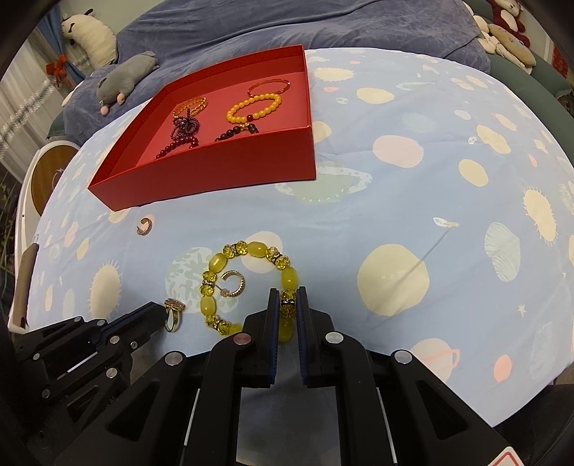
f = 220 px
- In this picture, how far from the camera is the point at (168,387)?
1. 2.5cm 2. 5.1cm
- 2
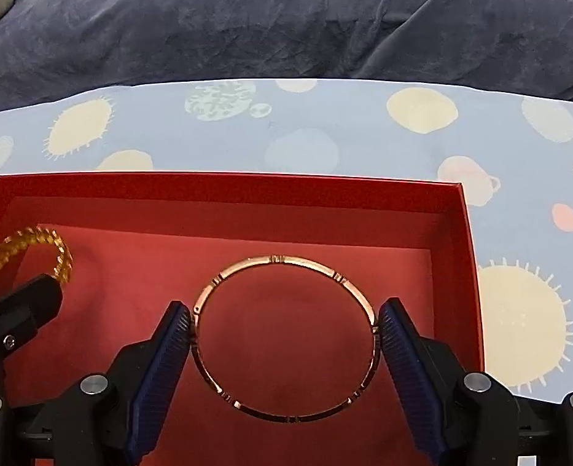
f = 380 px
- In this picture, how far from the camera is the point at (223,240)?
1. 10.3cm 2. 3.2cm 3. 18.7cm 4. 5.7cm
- 3
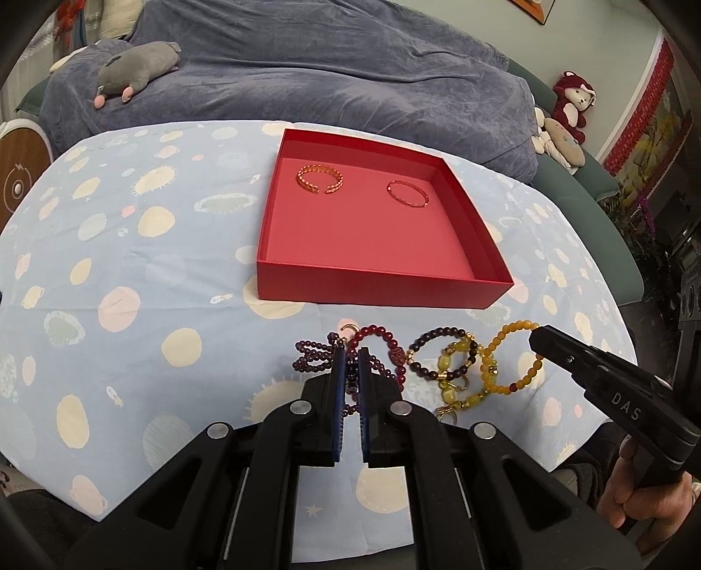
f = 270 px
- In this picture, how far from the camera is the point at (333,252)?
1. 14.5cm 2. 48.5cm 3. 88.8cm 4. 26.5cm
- 4
